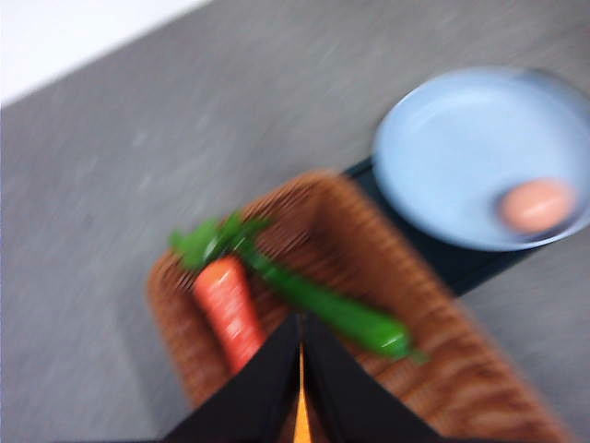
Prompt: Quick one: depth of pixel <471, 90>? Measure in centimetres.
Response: 46.1 cm.

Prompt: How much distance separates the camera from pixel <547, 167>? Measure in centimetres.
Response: 41.1 cm.

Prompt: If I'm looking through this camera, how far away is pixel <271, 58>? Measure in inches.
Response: 22.2 in.

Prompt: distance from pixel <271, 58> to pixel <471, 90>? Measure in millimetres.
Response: 261 mm.

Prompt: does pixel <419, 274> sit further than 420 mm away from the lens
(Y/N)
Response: N.

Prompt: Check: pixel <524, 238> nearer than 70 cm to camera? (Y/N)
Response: Y.

